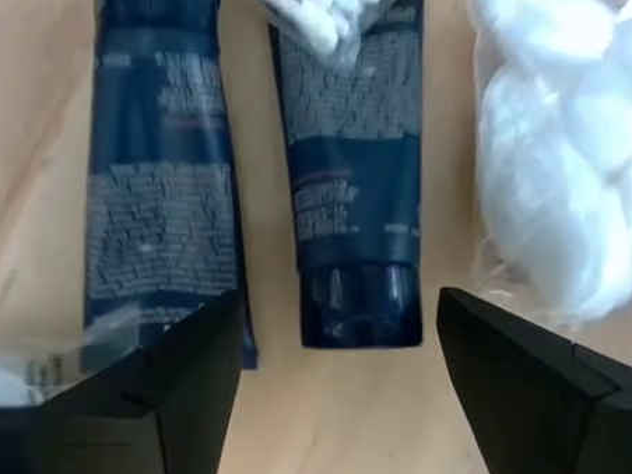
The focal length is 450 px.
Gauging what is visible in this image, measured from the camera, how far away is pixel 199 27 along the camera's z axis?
0.104 meters

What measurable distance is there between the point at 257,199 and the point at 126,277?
39 millimetres

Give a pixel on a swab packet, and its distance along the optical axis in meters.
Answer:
(318, 13), 0.110 meters

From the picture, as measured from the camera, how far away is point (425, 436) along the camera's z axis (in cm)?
12.4

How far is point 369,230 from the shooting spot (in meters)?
0.101

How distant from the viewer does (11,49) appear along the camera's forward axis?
0.401 ft

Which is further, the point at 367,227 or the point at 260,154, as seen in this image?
the point at 260,154

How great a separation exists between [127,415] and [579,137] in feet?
0.344

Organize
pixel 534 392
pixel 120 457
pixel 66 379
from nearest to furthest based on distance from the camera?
pixel 120 457 → pixel 534 392 → pixel 66 379

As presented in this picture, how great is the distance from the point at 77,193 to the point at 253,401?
0.073 metres

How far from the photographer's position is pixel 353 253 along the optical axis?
0.099 meters

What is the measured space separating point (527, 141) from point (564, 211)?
18mm

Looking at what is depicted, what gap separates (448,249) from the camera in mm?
127

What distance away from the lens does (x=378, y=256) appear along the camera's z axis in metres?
0.100

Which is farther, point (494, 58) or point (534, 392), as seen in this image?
point (494, 58)

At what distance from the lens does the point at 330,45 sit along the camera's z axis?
111 mm

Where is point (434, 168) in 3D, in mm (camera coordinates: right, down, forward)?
(33, -19, 127)

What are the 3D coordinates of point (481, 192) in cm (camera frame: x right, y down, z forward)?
(4.0, -1.1, 11.2)
